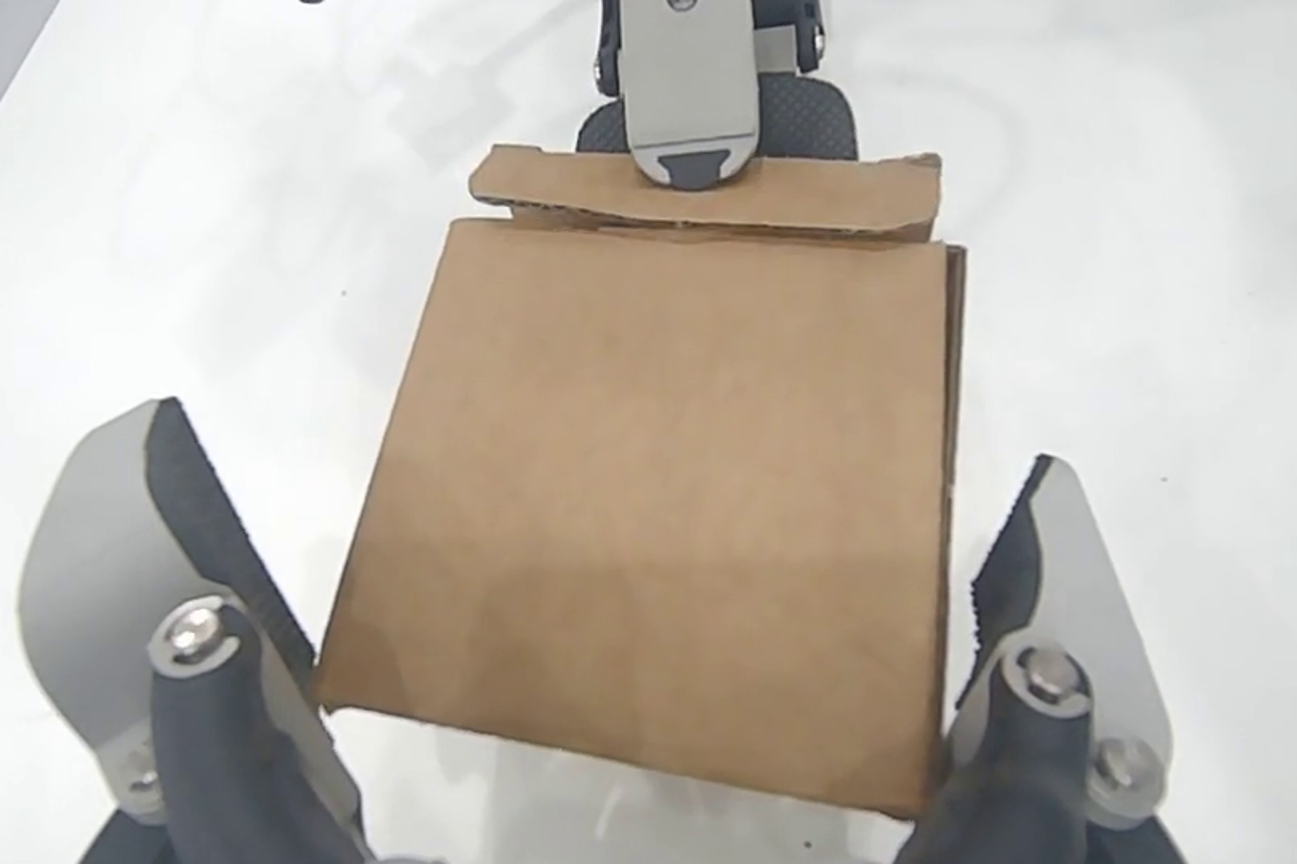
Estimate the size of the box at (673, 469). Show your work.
Actual size ≈ 8.8 cm
Opposite edges: (619, 759), (727, 185)
Apparent size = sqrt((727 - 619)^2 + (759 - 185)^2) = 584 px
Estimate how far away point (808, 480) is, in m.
0.104
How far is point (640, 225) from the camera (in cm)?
12.8
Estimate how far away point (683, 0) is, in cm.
12.4
